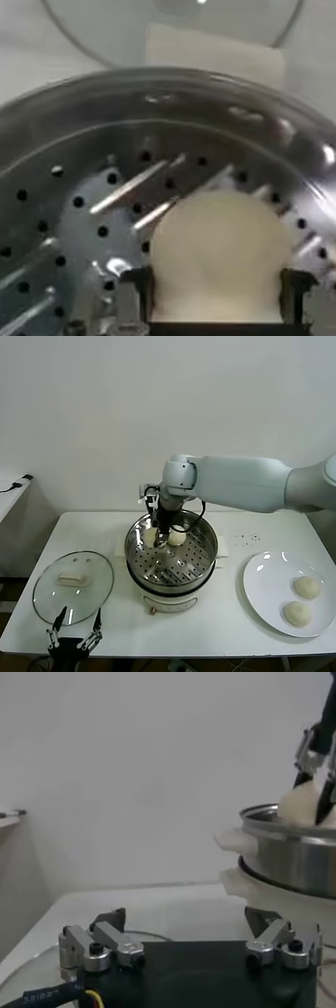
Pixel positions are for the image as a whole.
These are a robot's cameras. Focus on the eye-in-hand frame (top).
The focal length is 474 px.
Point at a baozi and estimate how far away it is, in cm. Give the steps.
Pixel: (216, 252)
Edge pixels: (150, 256), (290, 256)
Apparent size = 290 - 150 = 140 px
True size ≈ 6.7 cm
Distance = focal length × true size / apparent size = 474 × 6.7 / 140 = 22.7 cm
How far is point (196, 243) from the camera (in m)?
0.225
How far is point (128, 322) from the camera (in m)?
0.150
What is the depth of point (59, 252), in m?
0.280
